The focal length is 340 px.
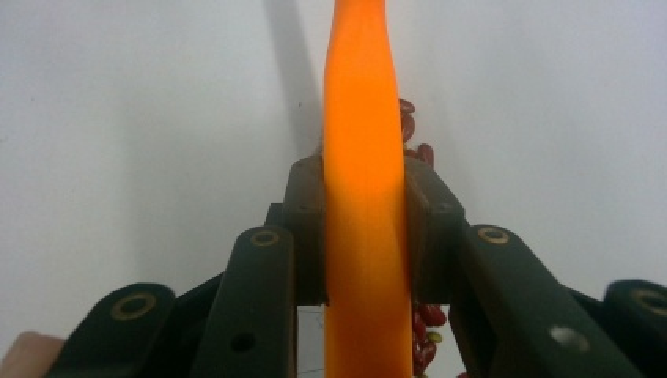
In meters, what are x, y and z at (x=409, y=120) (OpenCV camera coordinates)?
(0.038, -0.034, 0.165)

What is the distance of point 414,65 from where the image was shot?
17.3cm

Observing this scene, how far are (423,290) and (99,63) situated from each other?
0.18 m

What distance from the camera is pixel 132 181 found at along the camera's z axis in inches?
6.12

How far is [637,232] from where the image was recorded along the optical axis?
6.32 inches

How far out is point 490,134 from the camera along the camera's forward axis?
0.17m

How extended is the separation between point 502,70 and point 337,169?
0.14 meters

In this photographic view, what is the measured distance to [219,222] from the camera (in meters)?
0.15

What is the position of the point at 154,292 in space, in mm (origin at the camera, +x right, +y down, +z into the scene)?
(-33, 19, 63)

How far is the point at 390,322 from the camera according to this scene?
3.21 inches

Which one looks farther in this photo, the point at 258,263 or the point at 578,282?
the point at 578,282

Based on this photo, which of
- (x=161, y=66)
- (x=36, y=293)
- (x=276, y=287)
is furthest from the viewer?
(x=161, y=66)

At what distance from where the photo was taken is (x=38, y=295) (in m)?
0.14

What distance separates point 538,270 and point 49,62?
0.22 meters

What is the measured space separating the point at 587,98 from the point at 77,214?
0.25 m

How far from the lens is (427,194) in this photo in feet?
0.26

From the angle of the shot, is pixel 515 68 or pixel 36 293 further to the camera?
pixel 515 68

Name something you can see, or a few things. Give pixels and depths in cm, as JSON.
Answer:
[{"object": "clamped brush handle", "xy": [365, 158], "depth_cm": 8.5}]
